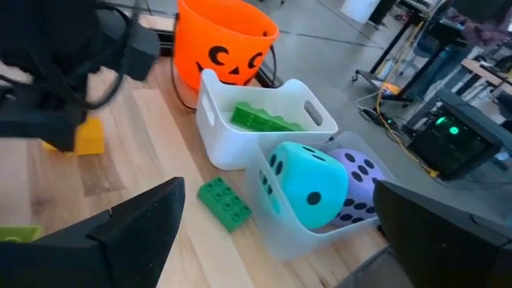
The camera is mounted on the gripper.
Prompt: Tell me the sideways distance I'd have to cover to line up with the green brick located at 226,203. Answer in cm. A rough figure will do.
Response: left by 5

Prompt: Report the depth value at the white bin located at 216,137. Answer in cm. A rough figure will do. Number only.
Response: 34

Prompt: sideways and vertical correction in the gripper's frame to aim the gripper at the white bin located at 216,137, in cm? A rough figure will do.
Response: left by 6, then down by 5

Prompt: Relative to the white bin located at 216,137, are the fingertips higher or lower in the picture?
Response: lower

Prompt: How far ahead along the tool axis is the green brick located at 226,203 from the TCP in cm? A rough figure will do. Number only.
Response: 17

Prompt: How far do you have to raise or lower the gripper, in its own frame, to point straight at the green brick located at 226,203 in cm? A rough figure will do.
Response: down by 12

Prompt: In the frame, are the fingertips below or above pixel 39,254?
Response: above

